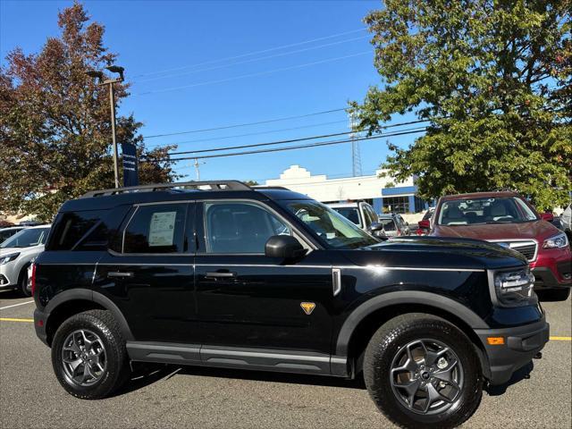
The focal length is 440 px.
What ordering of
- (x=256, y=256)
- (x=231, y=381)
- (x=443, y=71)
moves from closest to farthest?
(x=256, y=256), (x=231, y=381), (x=443, y=71)

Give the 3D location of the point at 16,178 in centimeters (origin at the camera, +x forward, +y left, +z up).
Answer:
(1705, 1038, 139)

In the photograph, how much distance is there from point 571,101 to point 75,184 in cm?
1730

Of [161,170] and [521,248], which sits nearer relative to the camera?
[521,248]

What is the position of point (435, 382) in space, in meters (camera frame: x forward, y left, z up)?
(3.13, -1.06, -1.19)

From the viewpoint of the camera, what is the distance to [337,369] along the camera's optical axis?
325 centimetres

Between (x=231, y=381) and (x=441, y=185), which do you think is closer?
(x=231, y=381)

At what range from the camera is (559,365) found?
14.2 ft

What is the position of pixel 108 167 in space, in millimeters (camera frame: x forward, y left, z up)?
(17734, 7108, 1880)

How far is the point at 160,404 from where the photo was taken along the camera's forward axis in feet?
12.5

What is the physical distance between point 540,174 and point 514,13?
4.52 meters

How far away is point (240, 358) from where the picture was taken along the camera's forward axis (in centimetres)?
349

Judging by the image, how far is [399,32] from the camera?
14.7 metres

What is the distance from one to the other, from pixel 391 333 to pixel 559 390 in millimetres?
1803

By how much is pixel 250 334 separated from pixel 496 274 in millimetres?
1850

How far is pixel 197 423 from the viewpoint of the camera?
3.44 m

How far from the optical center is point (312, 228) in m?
3.63

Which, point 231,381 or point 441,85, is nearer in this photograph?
point 231,381

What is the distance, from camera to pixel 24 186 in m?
17.1

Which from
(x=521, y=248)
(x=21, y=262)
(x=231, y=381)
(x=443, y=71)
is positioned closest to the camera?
(x=231, y=381)

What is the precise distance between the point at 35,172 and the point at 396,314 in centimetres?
1765

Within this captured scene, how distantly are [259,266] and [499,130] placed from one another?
1107cm

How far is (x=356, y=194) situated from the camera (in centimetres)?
5384
